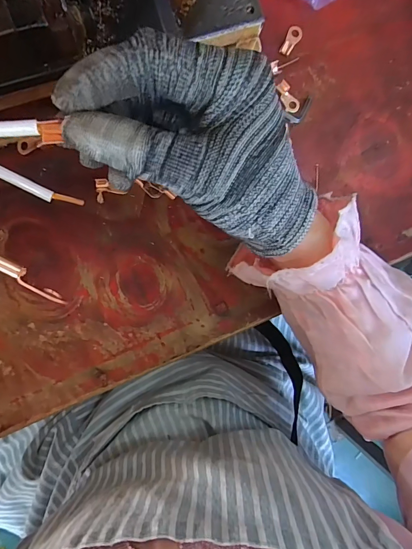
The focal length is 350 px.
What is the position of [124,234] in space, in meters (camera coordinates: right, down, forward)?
(-0.063, -0.031, 0.269)

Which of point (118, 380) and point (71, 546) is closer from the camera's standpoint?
point (71, 546)

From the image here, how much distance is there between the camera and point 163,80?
0.457 ft

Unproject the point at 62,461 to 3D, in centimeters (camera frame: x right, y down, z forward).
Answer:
(-14.6, 19.0, 35.4)

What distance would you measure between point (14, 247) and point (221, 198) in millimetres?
184

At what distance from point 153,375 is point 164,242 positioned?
17.9 cm

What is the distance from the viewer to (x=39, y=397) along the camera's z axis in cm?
26.5

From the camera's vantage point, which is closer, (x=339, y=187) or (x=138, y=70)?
(x=138, y=70)

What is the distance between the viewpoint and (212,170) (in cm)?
14.9

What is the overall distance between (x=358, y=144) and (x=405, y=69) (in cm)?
7.6

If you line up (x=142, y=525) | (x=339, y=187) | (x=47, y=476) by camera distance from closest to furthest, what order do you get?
(x=142, y=525)
(x=339, y=187)
(x=47, y=476)

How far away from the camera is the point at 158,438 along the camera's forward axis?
1.085 feet

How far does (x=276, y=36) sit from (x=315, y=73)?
43 millimetres

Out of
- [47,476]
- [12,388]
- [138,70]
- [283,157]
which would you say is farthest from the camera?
[47,476]

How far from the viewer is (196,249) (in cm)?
27.8

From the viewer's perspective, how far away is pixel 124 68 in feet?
0.437

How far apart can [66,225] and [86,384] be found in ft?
0.402

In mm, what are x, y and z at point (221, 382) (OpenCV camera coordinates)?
(16, 110, 353)

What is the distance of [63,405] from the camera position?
26.7 cm

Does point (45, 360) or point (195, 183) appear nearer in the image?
point (195, 183)

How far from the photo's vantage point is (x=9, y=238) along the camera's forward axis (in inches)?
10.25

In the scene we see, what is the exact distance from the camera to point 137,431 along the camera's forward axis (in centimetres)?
33.2

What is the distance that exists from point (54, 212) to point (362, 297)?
0.222 m
